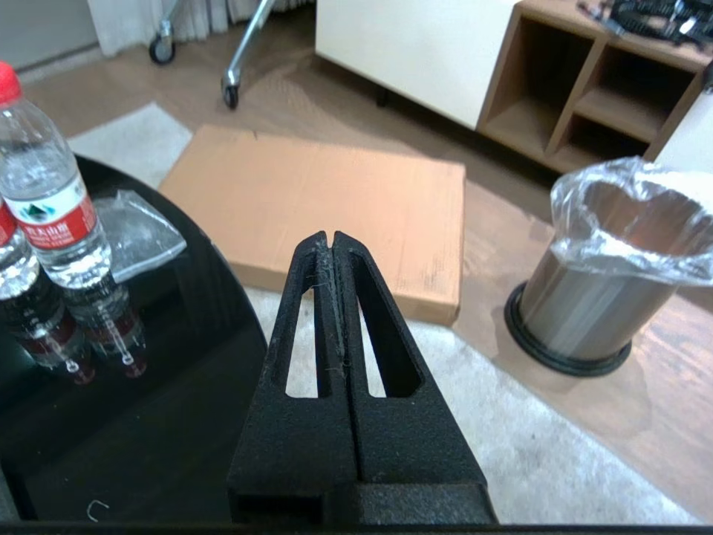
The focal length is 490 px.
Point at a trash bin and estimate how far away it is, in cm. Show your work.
Location: (659, 227)
Edges: (575, 172), (664, 302)
Size in pixels = √((664 - 575)² + (302 - 172)²) = 158 px
Actual size ≈ 24.6 cm
Depth = focal length × actual size / size in pixels = 490 × 24.6 / 158 = 76.3 cm
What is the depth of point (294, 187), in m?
1.163
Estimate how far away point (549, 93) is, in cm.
128.7
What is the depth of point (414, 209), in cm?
111.3
